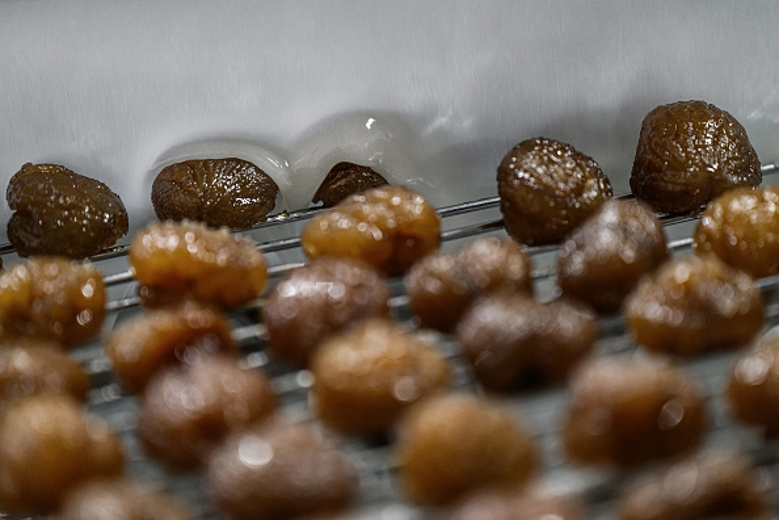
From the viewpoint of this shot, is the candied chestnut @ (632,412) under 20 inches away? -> yes
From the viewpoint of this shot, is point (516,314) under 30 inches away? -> yes
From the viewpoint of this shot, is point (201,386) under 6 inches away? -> no
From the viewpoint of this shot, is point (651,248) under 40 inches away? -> yes
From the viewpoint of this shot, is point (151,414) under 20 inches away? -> yes
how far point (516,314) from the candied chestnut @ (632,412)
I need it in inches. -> 1.8 inches
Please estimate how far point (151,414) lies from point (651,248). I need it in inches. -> 5.6 inches
